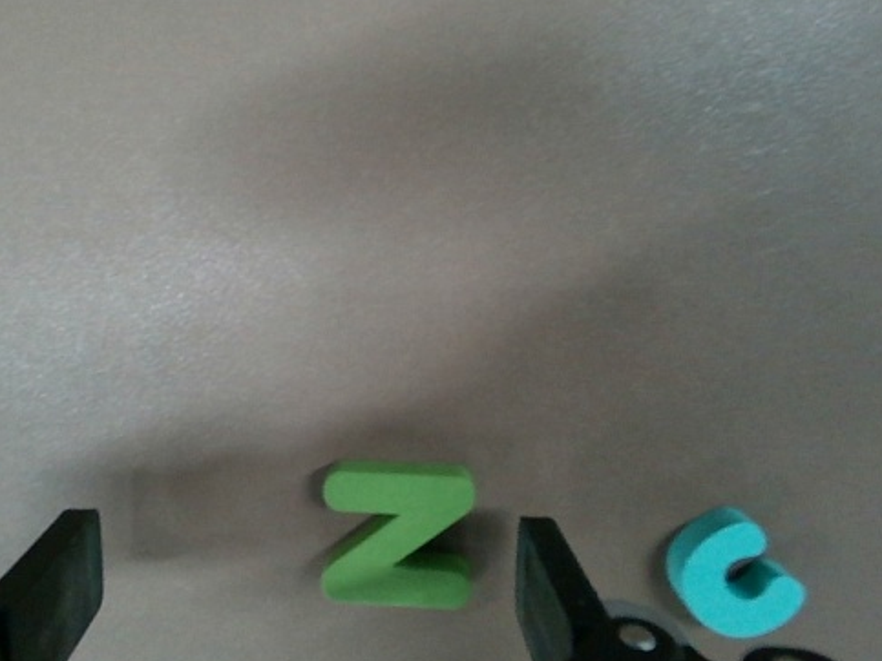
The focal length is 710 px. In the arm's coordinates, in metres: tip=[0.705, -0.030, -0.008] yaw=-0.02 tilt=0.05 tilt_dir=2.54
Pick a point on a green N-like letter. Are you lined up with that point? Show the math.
Green N-like letter: at (378, 566)
Going straight down, the gripper lands at: (310, 551)
Gap right in the image ≈ 0.016 m
Gap up in the image ≈ 0.002 m
Image right, in the arm's axes = (cos(yaw), sin(yaw)) = (cos(-0.02), sin(-0.02)) = (1.000, -0.020)
Image up, in the arm's axes = (-sin(yaw), cos(yaw)) = (0.020, 1.000)
Move = gap right × image right + gap up × image up = 0.016 × (1.000, -0.020) + 0.002 × (0.020, 1.000) = (0.016, 0.002) m
New position = tip + move = (0.705, -0.030) + (0.016, 0.002) = (0.721, -0.028) m
Distance to move = √(0.016² + 0.002²) = 0.016 m
Lined up (within 0.02 m)? 0.016 < 0.02, so yes
